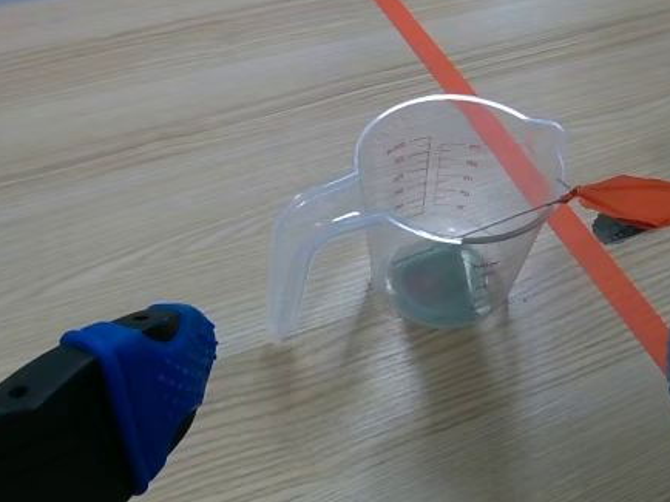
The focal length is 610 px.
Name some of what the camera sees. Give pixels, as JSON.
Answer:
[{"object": "clear measuring cup", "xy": [405, 183]}]

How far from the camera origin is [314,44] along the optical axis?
491 millimetres

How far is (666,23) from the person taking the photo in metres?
0.493

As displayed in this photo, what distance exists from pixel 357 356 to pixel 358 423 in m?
0.037

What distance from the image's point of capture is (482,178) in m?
0.319

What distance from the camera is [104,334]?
90mm

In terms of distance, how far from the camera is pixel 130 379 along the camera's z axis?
0.092m

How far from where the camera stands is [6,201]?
1.286ft

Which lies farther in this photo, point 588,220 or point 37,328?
point 588,220

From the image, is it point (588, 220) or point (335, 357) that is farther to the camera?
point (588, 220)

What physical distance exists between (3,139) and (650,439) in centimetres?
43.3

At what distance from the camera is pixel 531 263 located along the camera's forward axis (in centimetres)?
33.7

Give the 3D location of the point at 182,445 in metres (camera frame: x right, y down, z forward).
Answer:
(-0.070, 0.090, 0.280)

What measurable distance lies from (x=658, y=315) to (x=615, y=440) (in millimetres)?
81

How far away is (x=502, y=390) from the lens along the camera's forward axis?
28.7cm

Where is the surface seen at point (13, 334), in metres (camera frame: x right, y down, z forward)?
(-0.166, 0.044, 0.327)

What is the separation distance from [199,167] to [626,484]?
0.306 meters

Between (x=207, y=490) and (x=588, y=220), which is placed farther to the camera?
(x=588, y=220)
